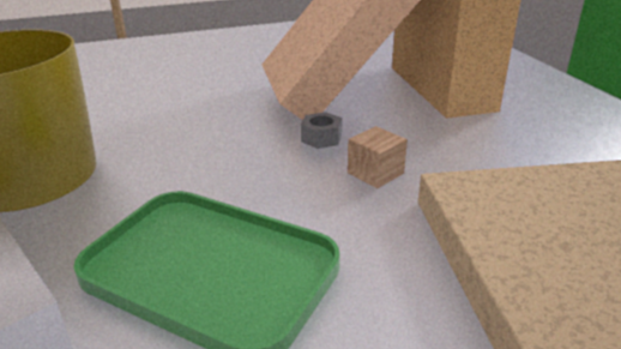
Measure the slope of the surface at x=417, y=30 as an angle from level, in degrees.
90 deg

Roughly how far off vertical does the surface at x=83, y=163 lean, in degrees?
4 deg

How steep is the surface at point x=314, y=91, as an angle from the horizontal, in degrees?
90 deg

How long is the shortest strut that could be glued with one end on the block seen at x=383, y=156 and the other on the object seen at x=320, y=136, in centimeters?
3.6 centimeters

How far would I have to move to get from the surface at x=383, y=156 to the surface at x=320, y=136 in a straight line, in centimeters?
7.5 centimeters

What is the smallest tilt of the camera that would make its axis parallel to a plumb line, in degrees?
58 deg

